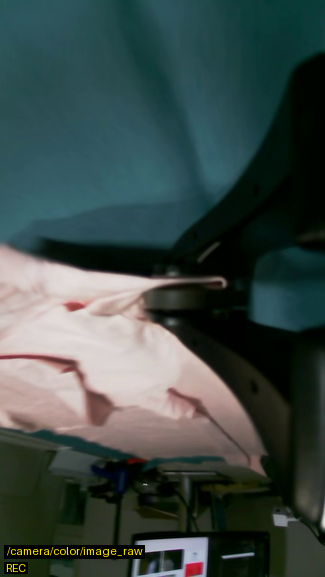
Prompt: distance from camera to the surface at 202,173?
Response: 10.8 centimeters

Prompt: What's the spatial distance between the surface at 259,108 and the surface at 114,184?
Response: 6.5 centimeters

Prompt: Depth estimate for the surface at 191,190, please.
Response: 11.4 centimeters

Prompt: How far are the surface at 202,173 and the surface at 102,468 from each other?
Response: 84.7 centimeters

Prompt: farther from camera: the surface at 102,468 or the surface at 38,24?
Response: The surface at 102,468

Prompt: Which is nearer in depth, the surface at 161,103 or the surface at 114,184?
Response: The surface at 161,103

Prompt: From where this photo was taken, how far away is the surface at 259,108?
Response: 9.1 centimeters

